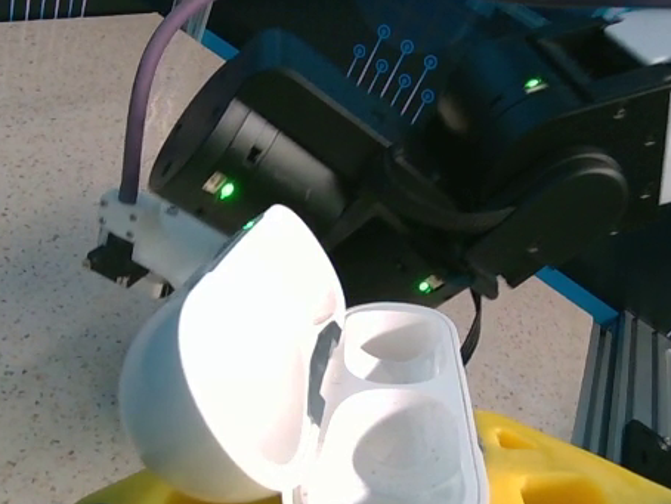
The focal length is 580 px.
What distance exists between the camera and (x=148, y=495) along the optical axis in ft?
0.228

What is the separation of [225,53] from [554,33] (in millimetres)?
703

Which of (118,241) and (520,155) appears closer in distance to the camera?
(520,155)

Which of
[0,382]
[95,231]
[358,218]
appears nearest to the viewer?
[358,218]

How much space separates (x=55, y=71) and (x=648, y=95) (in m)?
0.580

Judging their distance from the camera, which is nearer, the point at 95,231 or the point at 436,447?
the point at 436,447

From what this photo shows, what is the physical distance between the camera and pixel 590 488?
0.067 metres

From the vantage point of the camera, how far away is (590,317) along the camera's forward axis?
66.9cm

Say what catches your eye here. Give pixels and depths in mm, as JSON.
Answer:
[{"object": "white charging case", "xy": [392, 475], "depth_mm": 67}]

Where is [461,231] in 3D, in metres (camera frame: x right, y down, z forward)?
(0.042, -0.007, 0.189)

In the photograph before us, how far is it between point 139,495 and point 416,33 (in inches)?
28.35

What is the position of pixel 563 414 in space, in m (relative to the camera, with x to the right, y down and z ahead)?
(0.209, 0.149, 0.516)

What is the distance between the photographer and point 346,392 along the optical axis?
3.06 inches

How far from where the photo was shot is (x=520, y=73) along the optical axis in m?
0.194

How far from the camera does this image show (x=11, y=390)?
0.338m

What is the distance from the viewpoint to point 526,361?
1.817 ft

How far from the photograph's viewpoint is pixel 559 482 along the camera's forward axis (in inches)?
2.70

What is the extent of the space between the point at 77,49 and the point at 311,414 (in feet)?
2.230
